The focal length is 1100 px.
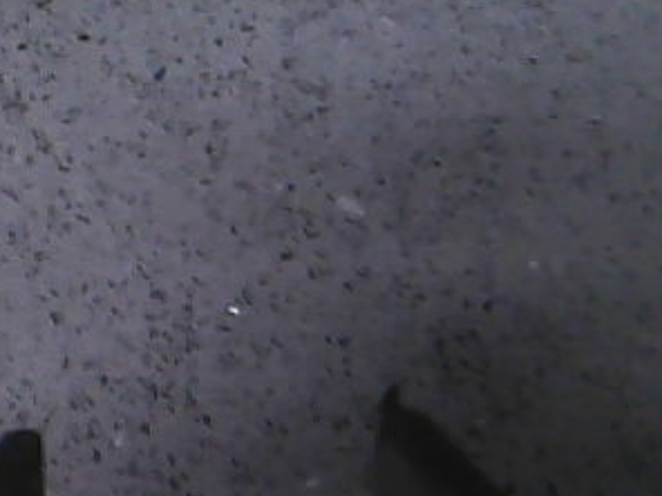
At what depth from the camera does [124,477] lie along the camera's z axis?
24.9cm

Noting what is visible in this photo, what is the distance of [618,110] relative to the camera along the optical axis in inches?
10.87

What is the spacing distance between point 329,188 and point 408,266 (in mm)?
26

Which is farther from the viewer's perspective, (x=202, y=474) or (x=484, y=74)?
(x=484, y=74)

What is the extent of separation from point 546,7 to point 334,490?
0.129 meters

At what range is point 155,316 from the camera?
0.257 meters

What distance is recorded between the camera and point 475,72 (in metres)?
0.276

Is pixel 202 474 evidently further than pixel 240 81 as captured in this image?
No

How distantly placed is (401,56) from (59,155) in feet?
0.289

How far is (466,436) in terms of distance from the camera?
25.7cm

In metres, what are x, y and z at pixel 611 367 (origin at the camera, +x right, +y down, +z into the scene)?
(0.063, 0.027, 0.262)

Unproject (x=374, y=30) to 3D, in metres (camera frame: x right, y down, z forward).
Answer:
(0.011, -0.054, 0.276)

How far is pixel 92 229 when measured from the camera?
26.0 centimetres

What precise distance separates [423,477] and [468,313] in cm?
16.4

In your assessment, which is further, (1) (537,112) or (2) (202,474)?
(1) (537,112)

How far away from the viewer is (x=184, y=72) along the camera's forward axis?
0.887 feet

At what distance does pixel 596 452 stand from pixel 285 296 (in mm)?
77

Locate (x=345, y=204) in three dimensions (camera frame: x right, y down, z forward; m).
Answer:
(0.003, -0.010, 0.266)

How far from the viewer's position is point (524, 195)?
0.885ft

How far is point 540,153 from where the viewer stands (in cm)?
27.2
